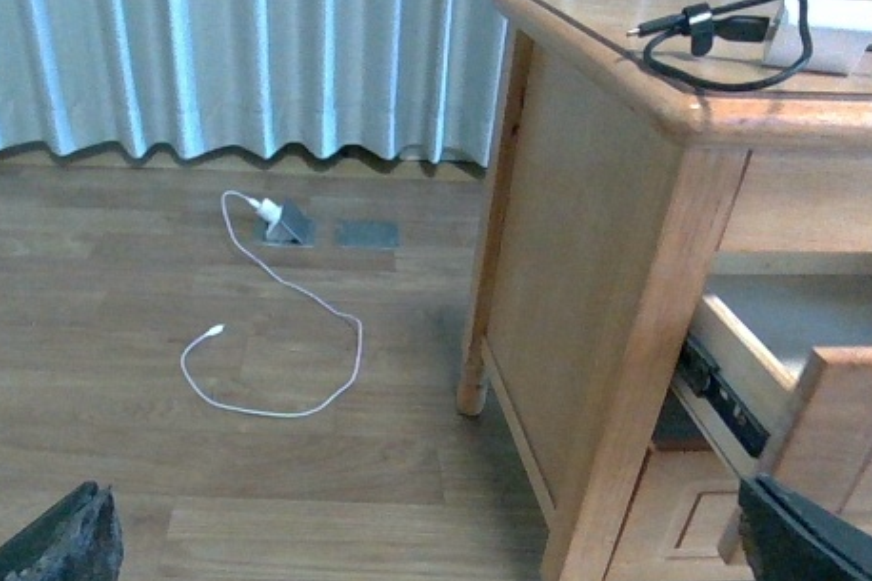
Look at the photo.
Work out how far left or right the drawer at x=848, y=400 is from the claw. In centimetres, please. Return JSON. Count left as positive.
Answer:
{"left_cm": -23.9}
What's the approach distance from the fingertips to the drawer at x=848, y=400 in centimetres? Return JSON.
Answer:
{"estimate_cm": 23.3}
